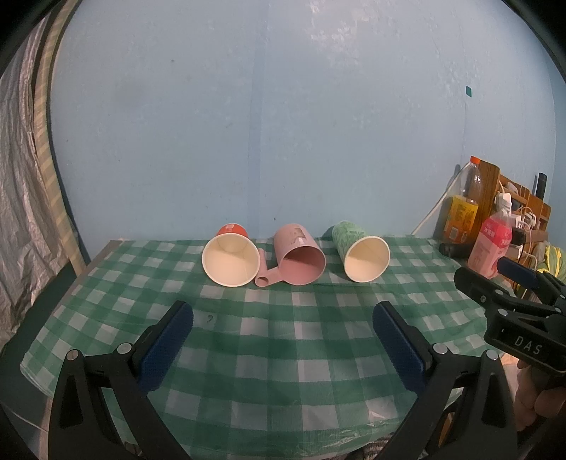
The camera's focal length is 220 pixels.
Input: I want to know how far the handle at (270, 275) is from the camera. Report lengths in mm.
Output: 333
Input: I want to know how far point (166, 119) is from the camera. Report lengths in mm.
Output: 336
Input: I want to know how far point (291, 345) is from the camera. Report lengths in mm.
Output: 243
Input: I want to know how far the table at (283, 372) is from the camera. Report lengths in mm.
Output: 209
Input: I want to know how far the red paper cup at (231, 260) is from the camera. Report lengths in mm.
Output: 367
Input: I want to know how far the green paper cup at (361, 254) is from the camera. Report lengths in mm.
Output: 380
